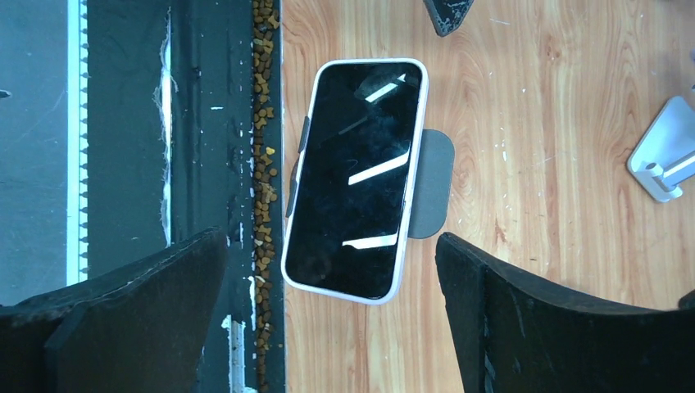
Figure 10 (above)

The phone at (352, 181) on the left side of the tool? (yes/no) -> No
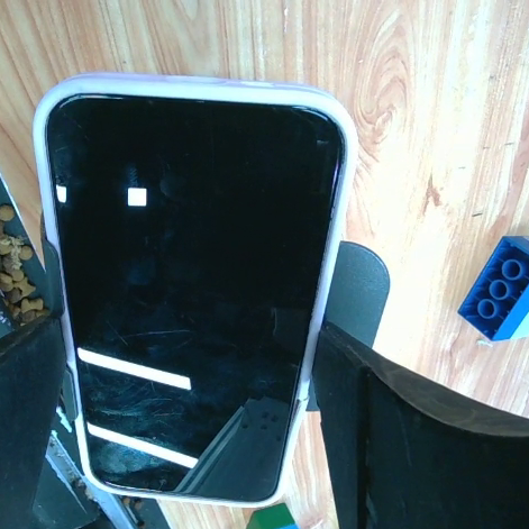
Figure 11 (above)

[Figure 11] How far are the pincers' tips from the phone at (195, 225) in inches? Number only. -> 1.7
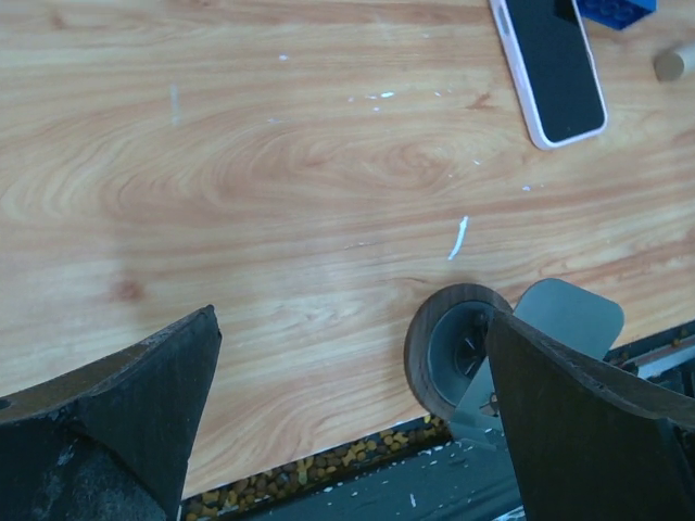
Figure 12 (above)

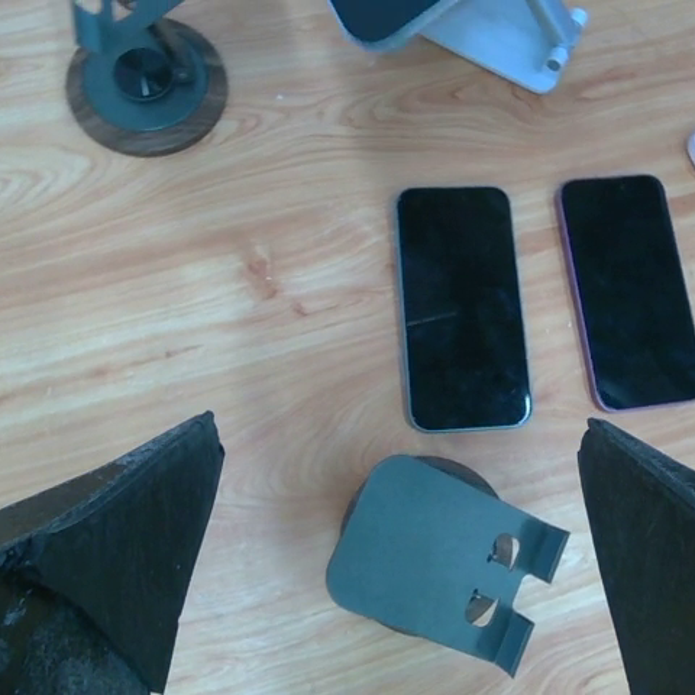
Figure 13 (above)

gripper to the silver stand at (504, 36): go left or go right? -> right
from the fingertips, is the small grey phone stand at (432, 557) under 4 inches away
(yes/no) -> No
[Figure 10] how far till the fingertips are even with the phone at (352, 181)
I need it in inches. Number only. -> 2.4
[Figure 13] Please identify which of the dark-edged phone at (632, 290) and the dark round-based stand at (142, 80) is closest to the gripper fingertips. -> dark-edged phone
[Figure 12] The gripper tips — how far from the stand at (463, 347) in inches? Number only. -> 6.9
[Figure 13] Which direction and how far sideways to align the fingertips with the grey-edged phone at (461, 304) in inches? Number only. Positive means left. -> -1.3
